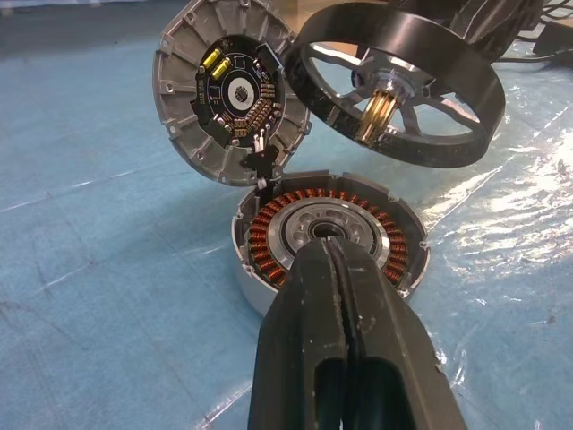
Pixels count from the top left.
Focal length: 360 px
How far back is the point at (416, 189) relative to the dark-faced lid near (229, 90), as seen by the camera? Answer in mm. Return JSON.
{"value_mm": 84}

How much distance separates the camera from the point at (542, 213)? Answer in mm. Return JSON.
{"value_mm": 254}

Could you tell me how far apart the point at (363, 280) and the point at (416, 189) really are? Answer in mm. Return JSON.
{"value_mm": 208}

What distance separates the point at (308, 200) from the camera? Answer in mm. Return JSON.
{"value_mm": 190}

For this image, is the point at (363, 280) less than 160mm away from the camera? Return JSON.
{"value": true}

